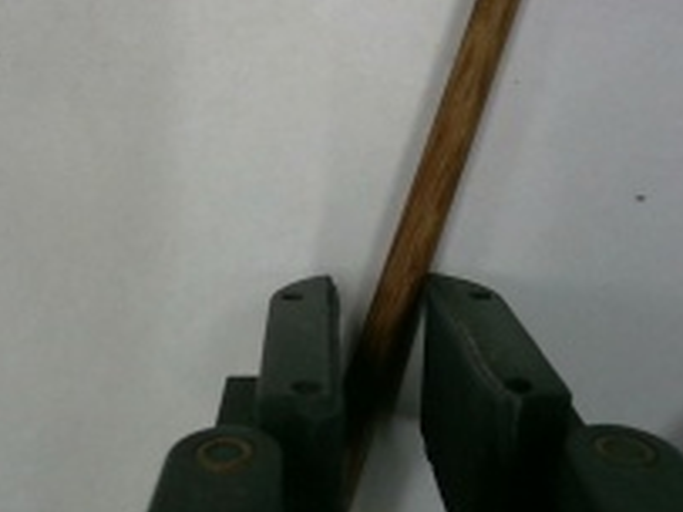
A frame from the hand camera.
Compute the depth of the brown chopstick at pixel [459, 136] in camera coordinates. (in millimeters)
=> It's roughly 106 millimeters from the lens.
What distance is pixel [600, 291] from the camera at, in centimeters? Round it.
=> I'd say 11 centimeters.
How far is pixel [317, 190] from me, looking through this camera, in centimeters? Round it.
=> About 11 centimeters.
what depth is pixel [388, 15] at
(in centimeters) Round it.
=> Its depth is about 10 centimeters.
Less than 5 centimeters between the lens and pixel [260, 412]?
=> no
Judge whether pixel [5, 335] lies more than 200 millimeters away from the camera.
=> no
